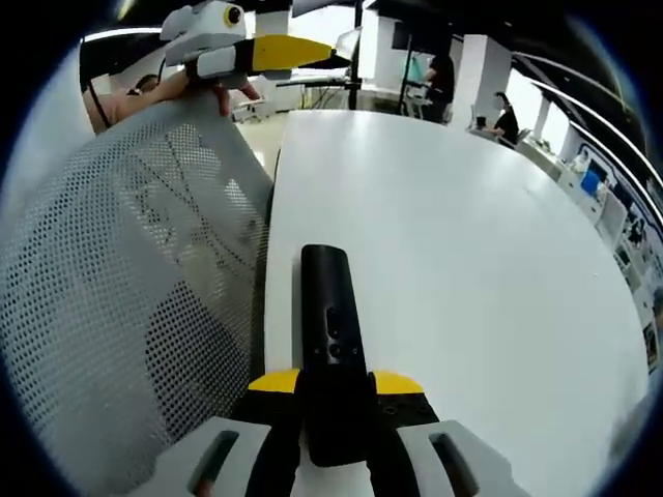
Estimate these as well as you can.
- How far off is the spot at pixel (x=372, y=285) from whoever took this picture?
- 17.0cm
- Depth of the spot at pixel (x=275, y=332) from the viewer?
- 14.2cm
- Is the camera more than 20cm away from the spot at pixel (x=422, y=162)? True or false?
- true
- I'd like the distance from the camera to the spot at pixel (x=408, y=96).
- 156.6cm
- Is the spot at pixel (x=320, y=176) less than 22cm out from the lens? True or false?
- false
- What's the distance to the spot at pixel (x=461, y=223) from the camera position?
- 23.2cm
